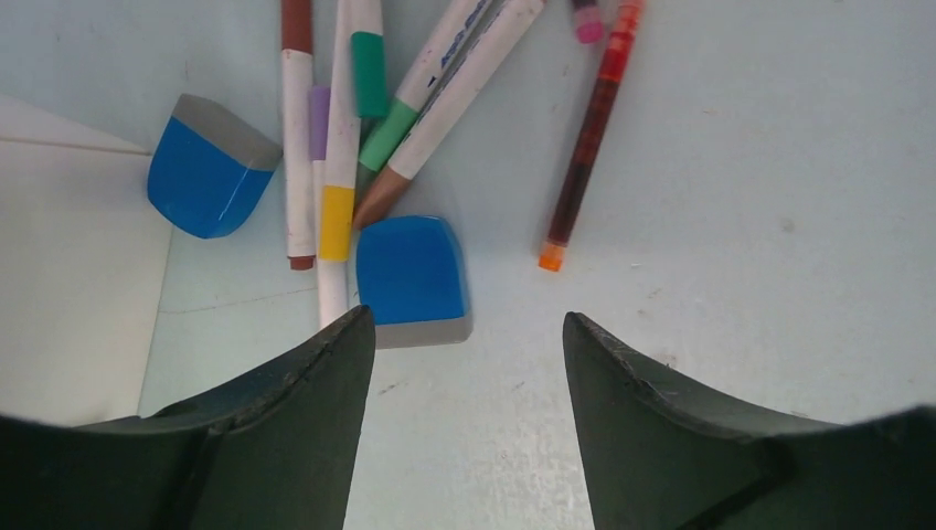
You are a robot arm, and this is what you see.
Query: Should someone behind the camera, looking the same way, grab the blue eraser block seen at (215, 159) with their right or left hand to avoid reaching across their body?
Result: left
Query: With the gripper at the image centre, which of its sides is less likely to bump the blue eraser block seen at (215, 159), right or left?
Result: right
